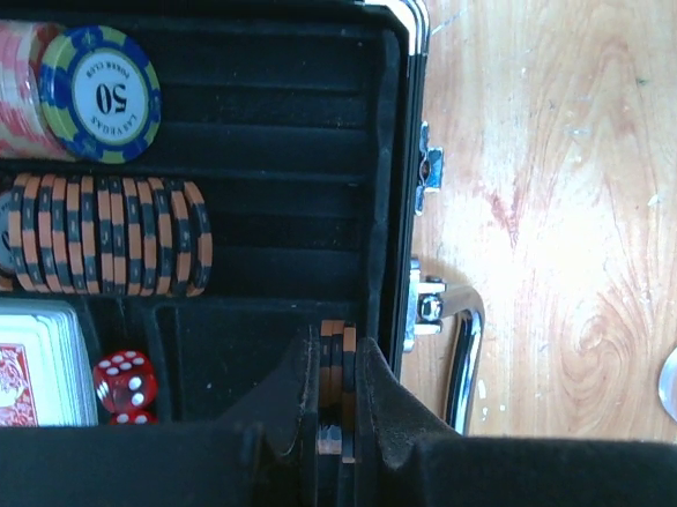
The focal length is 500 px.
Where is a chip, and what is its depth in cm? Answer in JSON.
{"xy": [101, 101], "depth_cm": 15.0}
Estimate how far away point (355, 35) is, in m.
0.149
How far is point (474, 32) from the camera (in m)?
0.173
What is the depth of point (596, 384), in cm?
21.3
